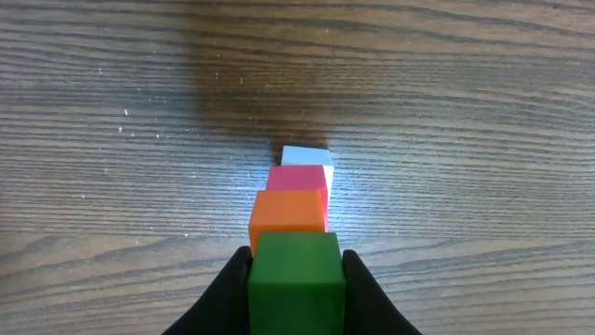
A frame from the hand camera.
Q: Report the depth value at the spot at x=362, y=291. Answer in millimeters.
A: 70 millimeters
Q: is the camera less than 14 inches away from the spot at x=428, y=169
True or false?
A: true
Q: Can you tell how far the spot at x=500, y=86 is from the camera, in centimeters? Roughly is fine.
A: 16 centimeters
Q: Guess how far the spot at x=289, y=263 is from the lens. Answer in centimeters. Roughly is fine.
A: 8 centimeters
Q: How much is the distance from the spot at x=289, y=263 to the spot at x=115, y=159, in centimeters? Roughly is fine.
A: 14 centimeters
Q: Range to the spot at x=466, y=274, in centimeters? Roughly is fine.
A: 21 centimeters
